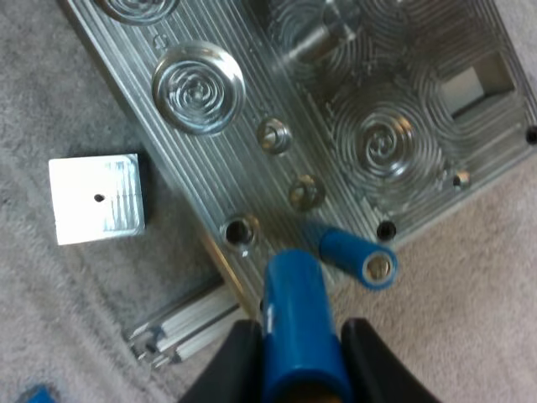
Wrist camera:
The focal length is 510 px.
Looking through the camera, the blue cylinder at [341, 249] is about 22 centimeters away.
